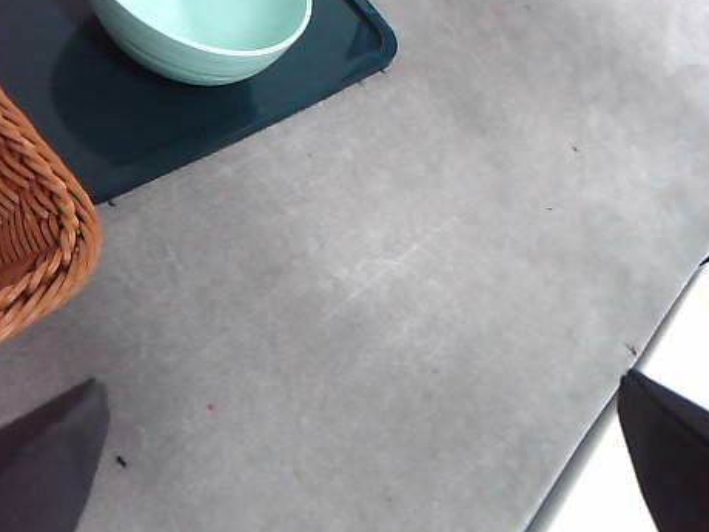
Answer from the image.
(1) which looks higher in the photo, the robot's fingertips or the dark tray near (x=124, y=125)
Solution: The dark tray near (x=124, y=125).
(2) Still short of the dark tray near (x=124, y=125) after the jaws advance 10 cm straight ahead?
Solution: Yes.
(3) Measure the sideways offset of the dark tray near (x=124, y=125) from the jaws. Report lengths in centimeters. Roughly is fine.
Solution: Left: 13 cm.
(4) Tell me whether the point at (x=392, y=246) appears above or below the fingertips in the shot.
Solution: Above.
